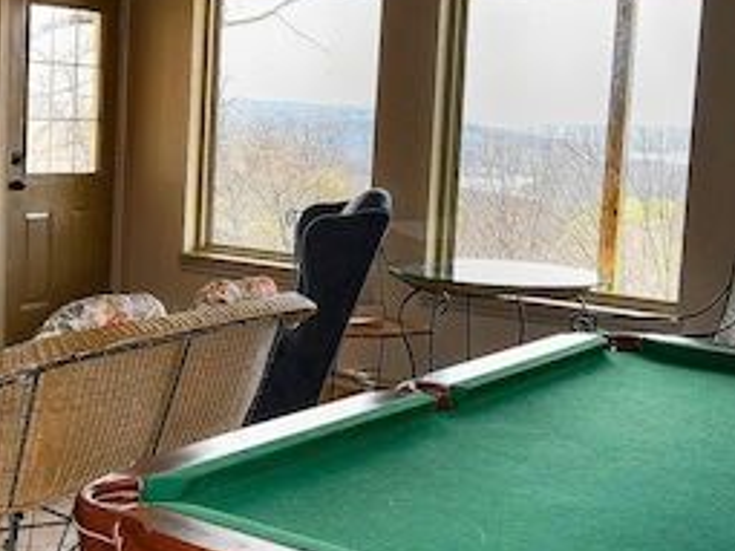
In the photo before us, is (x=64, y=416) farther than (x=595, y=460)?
Yes

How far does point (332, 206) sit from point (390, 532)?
4177 millimetres

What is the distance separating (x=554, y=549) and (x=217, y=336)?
1815 millimetres

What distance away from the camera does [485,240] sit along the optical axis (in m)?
6.48

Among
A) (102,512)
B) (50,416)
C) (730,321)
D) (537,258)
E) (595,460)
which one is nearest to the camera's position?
(102,512)

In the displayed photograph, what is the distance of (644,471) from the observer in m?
2.16

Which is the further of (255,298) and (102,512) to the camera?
(255,298)

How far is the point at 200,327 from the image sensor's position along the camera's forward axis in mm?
3323

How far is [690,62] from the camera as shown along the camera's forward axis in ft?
19.3

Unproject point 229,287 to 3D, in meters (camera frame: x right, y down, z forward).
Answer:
(-0.41, 0.03, 3.67)

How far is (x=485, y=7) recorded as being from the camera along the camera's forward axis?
253 inches

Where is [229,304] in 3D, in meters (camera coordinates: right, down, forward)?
(-0.38, 0.08, 3.45)

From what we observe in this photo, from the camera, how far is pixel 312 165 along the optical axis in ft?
23.2

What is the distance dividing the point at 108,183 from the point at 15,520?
437 centimetres

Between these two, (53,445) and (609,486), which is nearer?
(609,486)

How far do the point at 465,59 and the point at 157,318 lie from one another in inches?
142

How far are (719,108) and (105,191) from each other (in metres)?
3.64

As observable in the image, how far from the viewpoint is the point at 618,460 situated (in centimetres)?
222

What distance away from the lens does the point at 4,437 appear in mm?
3090

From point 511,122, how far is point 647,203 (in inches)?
32.6

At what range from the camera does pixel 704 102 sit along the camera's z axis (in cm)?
569

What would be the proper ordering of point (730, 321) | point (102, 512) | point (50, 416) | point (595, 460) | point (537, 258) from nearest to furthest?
point (102, 512)
point (595, 460)
point (50, 416)
point (730, 321)
point (537, 258)

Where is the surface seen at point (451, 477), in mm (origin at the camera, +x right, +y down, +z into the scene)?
(133, 326, 2046)
